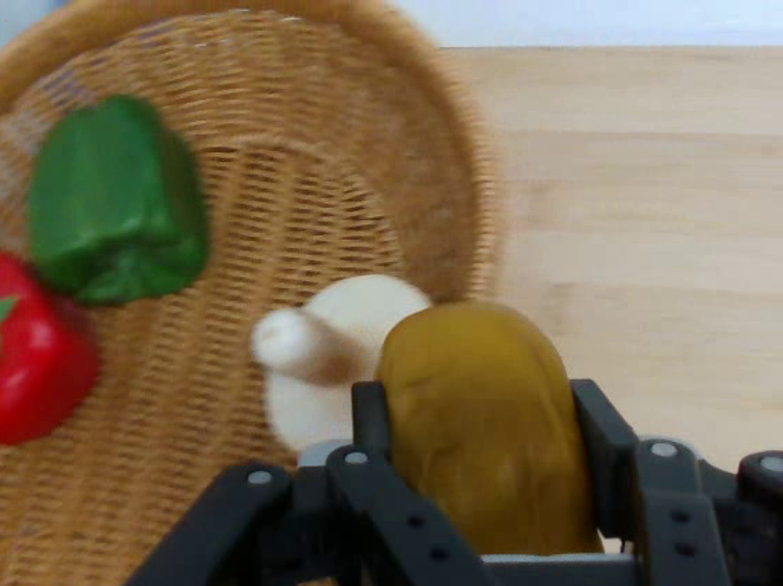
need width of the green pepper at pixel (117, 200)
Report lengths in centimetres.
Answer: 8.1 centimetres
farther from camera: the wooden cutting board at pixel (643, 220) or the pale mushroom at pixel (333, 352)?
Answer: the wooden cutting board
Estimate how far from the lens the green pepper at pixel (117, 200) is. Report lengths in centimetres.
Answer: 33.9 centimetres
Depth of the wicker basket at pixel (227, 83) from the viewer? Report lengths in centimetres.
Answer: 40.3 centimetres
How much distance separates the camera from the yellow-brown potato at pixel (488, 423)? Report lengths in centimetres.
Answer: 17.0 centimetres
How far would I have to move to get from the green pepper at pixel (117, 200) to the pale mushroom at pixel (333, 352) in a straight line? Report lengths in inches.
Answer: 4.6 inches
